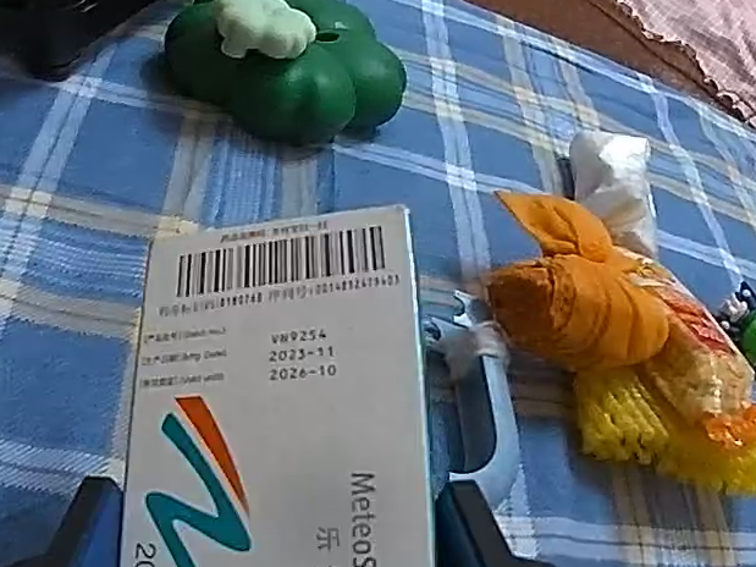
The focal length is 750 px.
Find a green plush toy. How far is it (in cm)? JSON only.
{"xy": [301, 71], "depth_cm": 26.0}
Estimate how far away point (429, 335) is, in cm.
23.4
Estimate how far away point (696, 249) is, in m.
0.321
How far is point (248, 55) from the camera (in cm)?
25.7
